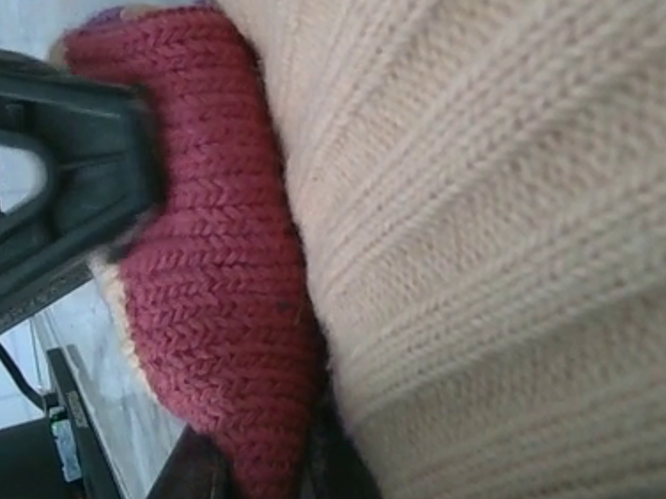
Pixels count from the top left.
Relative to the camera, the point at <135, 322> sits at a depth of 0.091 m.
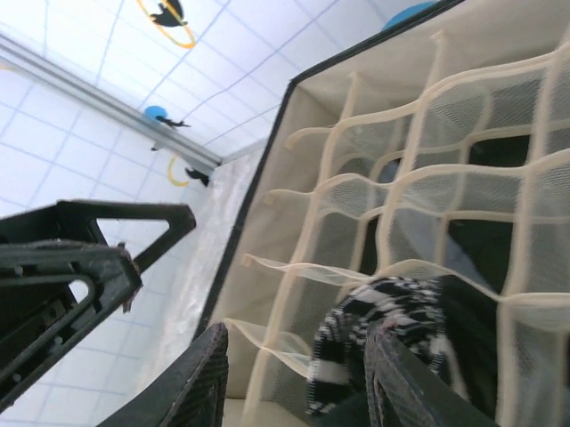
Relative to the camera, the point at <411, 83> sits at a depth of 0.297 m.
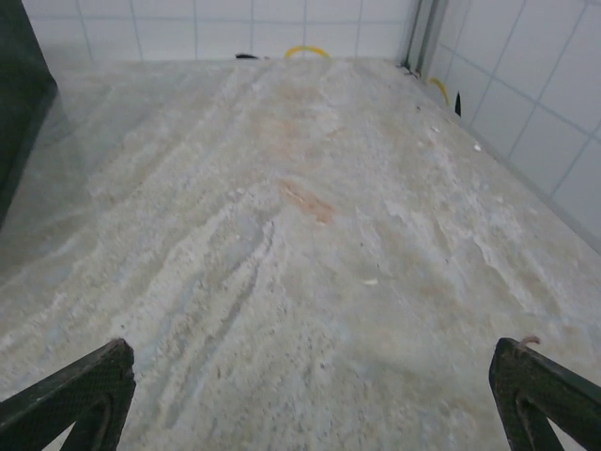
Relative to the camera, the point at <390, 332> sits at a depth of 0.190 m.
